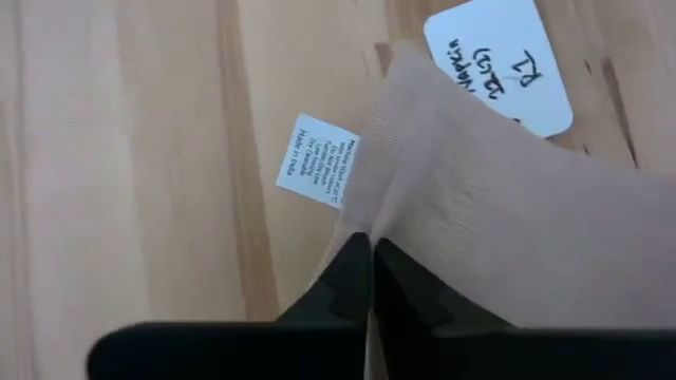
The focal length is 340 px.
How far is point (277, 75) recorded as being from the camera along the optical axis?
10.7 cm

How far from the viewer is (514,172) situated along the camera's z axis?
0.10m

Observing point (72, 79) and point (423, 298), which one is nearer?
point (423, 298)

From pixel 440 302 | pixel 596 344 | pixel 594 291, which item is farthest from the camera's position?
pixel 594 291

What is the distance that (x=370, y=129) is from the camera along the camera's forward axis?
10.2 centimetres

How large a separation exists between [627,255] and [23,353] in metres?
0.19

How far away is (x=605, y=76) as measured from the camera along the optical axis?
0.10 metres

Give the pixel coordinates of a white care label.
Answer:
(318, 159)

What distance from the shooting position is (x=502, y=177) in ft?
0.33

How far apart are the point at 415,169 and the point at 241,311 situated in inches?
2.68

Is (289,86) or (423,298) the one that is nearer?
(423,298)

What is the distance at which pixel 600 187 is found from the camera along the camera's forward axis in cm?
9.9

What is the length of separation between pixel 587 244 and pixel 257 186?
0.10 metres

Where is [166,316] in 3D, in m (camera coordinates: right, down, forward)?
(-0.054, 0.039, 0.106)

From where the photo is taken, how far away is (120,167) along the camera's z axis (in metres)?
0.11

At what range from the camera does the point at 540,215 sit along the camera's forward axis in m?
0.10

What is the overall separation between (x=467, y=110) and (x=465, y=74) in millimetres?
11

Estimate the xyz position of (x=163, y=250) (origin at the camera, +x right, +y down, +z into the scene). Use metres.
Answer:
(-0.055, 0.019, 0.107)
